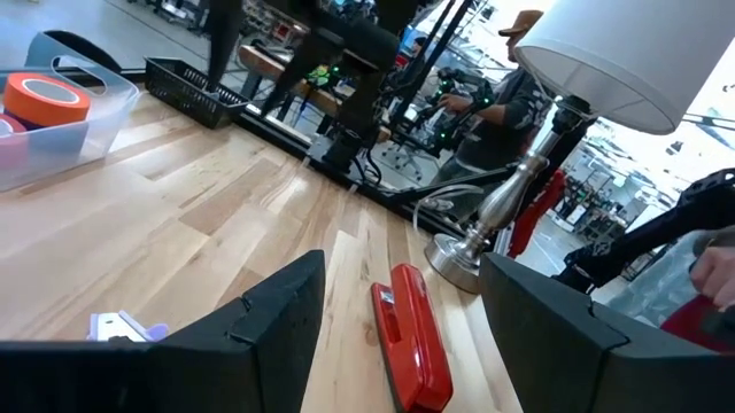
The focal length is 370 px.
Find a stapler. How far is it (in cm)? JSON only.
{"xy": [415, 356], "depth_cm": 34.6}
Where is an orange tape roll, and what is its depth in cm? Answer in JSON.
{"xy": [47, 103], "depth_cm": 34.0}
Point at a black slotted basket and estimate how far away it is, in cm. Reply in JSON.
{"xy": [177, 82], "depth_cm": 60.1}
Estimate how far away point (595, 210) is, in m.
4.267
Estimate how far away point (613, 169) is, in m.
4.243
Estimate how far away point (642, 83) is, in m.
0.423
